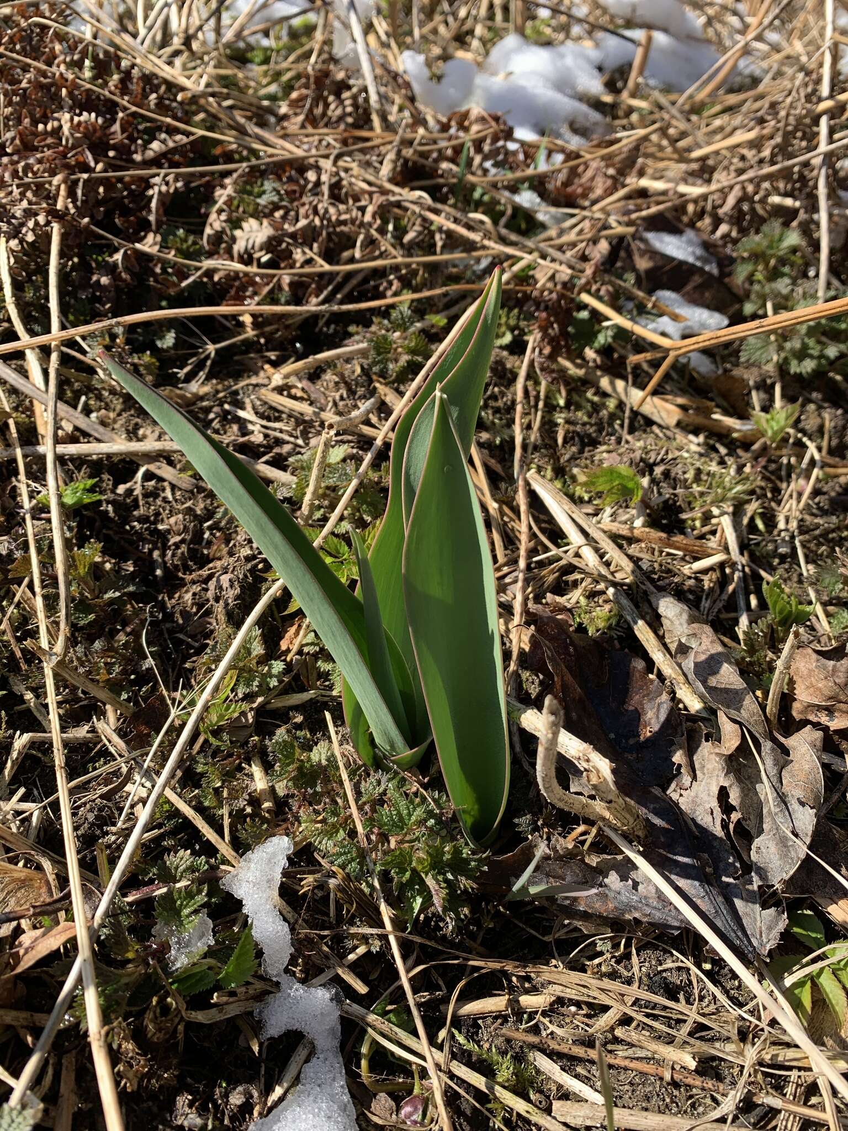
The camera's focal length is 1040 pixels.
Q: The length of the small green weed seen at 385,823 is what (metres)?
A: 0.060 m
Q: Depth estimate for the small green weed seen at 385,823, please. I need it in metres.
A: 0.253 m
